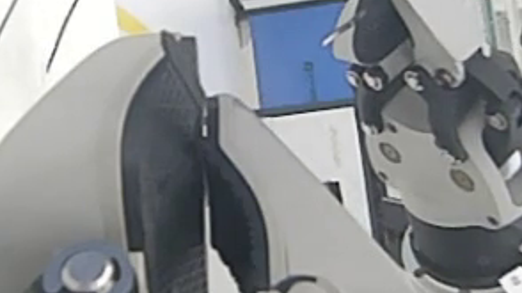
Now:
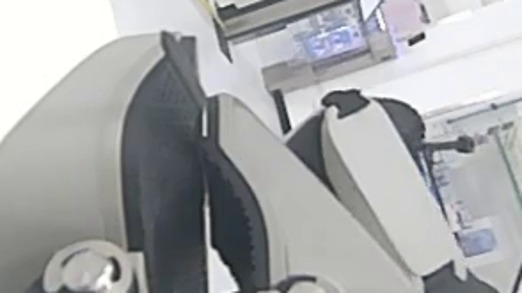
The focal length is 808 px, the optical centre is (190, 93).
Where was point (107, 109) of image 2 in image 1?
moved
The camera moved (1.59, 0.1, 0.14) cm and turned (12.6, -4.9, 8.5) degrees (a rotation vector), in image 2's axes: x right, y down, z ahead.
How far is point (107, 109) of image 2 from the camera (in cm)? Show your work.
Match in image 1: it moved, so can't triangulate
Estimated depth ~ 11.2 cm
